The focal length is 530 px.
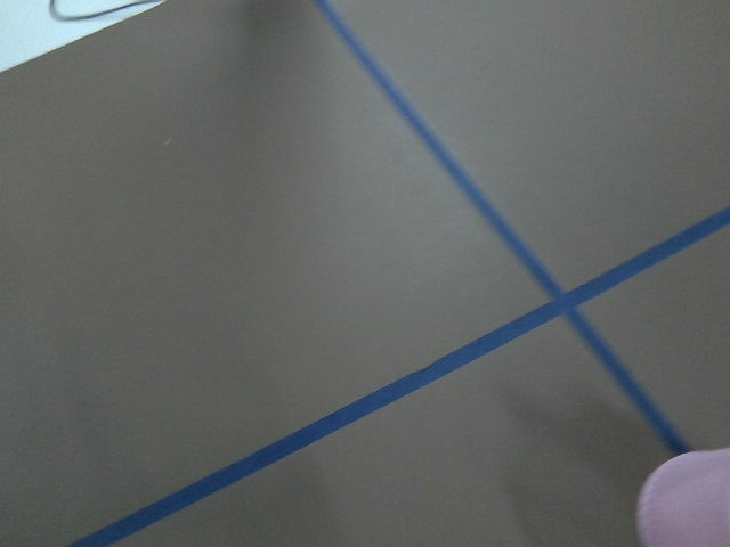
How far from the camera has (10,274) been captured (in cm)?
39.4

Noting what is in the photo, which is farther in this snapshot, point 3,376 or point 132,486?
point 3,376

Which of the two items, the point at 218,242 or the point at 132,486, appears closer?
the point at 132,486

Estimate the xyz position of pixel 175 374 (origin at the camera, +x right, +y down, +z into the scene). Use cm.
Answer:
(-12.4, 6.5, 34.6)

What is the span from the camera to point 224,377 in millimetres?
342

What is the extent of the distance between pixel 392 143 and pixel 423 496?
257 mm

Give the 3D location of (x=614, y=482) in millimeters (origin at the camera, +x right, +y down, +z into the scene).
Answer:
(138, 115, 292)

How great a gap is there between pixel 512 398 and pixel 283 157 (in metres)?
0.249

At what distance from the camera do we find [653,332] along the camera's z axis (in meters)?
0.328

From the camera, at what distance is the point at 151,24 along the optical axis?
0.510 meters

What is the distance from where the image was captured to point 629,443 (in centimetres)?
30.0

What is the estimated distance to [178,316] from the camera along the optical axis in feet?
1.197

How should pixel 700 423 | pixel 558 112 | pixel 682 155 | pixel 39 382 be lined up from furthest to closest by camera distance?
1. pixel 558 112
2. pixel 682 155
3. pixel 39 382
4. pixel 700 423

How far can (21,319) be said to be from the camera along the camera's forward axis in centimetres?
37.6

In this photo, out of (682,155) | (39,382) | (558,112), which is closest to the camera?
(39,382)

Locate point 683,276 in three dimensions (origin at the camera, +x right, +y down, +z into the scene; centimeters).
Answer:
(20.7, 0.0, 34.3)

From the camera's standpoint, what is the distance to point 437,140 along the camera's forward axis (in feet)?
1.353

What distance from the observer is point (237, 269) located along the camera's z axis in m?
0.377

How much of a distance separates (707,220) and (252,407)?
0.327 m

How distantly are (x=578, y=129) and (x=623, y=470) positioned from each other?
24.7 cm

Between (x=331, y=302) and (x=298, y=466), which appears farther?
(x=331, y=302)

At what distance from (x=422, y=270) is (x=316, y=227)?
85mm

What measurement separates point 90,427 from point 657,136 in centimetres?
44.5
